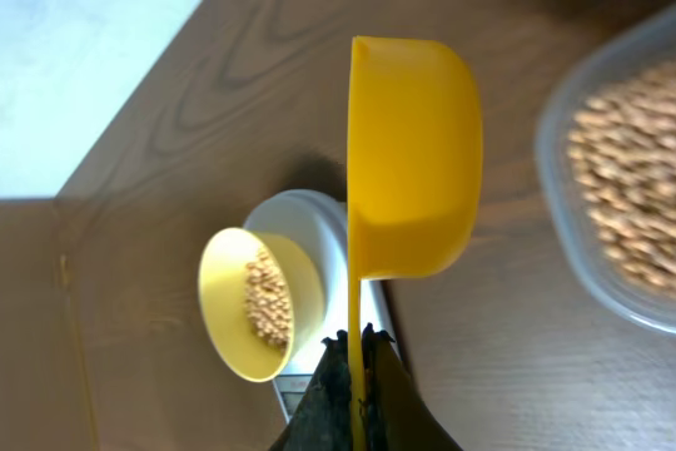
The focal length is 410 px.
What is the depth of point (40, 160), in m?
0.743
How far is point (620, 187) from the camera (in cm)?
16.8
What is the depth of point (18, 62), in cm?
49.0
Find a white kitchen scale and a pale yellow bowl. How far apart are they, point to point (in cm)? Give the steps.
White kitchen scale: at (302, 214), depth ≈ 32.3 cm
Pale yellow bowl: at (254, 358), depth ≈ 33.4 cm
Gap across the image ≈ 12.5 cm
Depth gap = 33.4 - 32.3 = 1.1 cm
Straight-line distance = √(gap across the image² + depth gap²) = √(12.5² + 1.1²) = 12.5 cm
